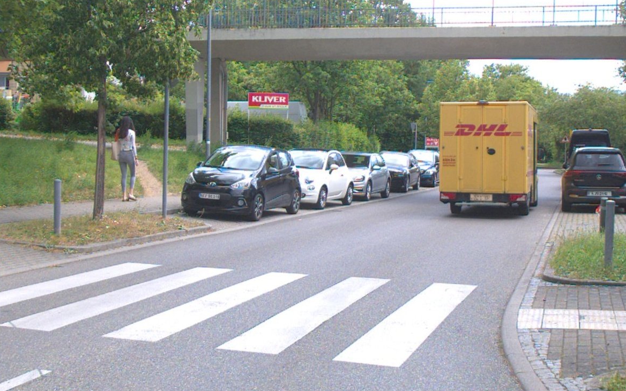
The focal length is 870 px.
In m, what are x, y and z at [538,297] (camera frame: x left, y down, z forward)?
(-2.24, 0.96, 8.72)

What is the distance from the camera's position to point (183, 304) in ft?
26.8

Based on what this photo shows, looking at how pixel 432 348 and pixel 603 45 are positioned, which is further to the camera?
pixel 603 45

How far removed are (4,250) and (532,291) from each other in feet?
21.5

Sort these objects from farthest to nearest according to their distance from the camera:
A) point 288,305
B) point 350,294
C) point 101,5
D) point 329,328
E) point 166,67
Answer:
point 166,67, point 101,5, point 350,294, point 288,305, point 329,328

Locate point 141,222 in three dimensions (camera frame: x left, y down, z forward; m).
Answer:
(3.00, 0.44, 15.08)

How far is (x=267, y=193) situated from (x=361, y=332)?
11540mm

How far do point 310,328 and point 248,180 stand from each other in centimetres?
1094

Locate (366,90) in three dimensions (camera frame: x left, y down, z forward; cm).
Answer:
(-306, -579, 4971)

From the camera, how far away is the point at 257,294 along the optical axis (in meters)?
8.79

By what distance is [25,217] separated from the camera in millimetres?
14431

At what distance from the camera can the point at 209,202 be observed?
17853 millimetres

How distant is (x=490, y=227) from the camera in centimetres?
1772

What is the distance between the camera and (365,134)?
6319cm

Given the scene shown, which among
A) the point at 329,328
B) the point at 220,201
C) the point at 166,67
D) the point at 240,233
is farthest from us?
the point at 220,201

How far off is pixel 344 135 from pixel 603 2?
77.5 feet

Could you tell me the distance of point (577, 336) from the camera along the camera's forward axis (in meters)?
6.92

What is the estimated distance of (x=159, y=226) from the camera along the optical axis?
14544 mm

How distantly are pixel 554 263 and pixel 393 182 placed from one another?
19.5m

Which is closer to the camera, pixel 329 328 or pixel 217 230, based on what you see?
pixel 329 328

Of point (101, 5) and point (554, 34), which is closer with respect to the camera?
point (101, 5)

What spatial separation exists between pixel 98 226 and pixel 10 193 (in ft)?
12.2

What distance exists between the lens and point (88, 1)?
42.3 feet
